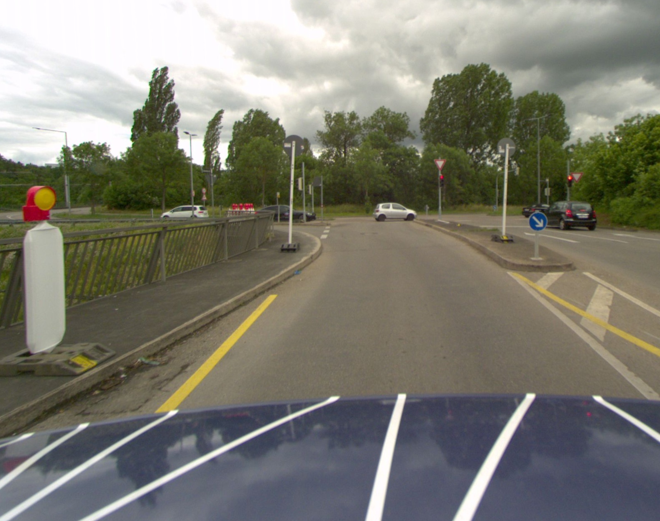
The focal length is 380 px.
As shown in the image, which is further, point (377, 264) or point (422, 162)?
point (422, 162)

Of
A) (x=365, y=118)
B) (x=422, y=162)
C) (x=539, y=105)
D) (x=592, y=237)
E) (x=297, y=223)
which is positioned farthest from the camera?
(x=539, y=105)

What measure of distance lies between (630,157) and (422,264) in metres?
18.9

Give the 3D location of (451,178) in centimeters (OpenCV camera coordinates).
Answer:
(1838, -1214, 5397)

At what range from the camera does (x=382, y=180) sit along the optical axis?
2056 inches

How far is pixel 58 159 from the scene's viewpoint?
5053 centimetres

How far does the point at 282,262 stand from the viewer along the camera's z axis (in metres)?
9.73

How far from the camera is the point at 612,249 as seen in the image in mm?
9158

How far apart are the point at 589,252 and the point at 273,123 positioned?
6853cm

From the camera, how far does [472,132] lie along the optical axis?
197 ft

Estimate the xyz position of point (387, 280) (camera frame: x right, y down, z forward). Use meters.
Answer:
(1.23, 0.41, 7.86)

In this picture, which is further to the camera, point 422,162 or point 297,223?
point 422,162

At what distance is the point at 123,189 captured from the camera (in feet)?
201

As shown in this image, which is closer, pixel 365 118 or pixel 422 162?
pixel 422 162

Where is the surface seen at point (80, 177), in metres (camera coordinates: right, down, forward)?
(-30.52, -10.87, 53.59)

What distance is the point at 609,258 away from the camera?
25.8 ft

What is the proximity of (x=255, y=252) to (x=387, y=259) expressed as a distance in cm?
367

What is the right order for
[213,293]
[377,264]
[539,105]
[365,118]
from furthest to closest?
[539,105] → [365,118] → [377,264] → [213,293]

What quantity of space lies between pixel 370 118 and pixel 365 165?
79.6ft

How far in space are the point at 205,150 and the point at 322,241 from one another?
57939 millimetres

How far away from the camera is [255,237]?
1190 cm

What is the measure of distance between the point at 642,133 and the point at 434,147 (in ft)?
129

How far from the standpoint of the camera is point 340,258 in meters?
11.1
